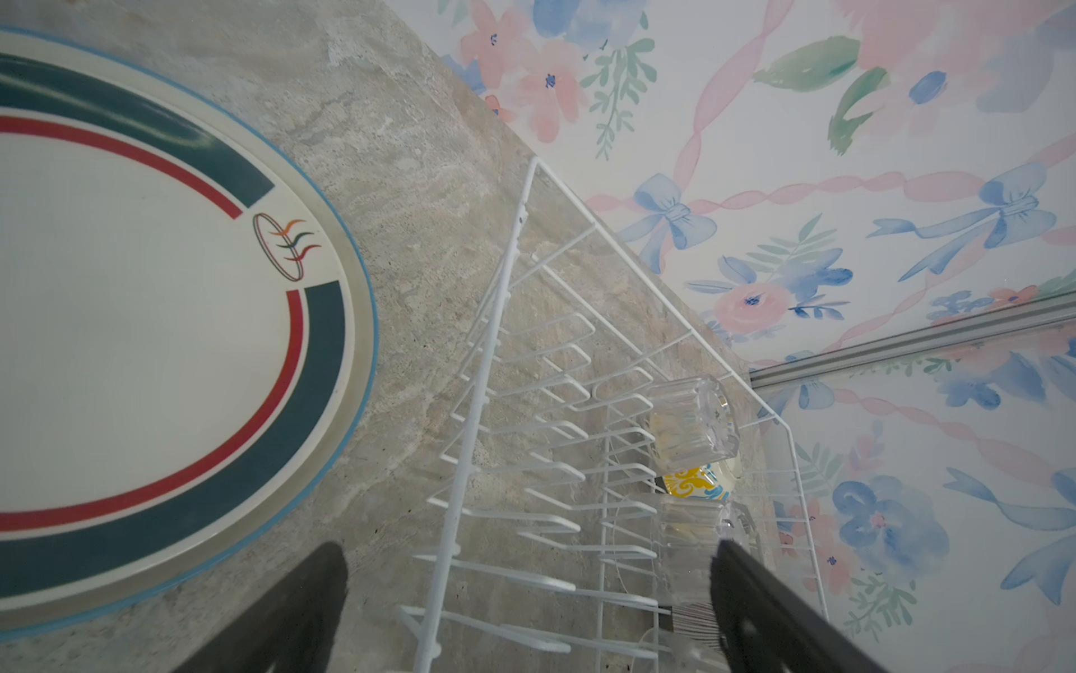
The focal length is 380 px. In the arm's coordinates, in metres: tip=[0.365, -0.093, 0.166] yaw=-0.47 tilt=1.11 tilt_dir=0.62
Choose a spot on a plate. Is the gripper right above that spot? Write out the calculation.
Plate: pixel (188, 328)
Going straight down, the gripper lands at: (439, 559)
Error right in the image ≈ -0.083 m
Error up in the image ≈ 0.086 m
Image right, in the arm's axes = (cos(yaw), sin(yaw)) = (cos(-0.47), sin(-0.47)) = (0.892, -0.453)
Image up, in the arm's axes = (-sin(yaw), cos(yaw)) = (0.453, 0.892)
Move = error right * image right + error up * image up = -0.083 * (0.892, -0.453) + 0.086 * (0.453, 0.892) = (-0.035, 0.114) m
Target = tip + move = (0.365, -0.093) + (-0.035, 0.114) = (0.330, 0.021) m
Distance to move = sqrt((-0.035)^2 + 0.114^2) = 0.119 m
Lined up (within 0.02 m)? 0.119 >= 0.02, so no
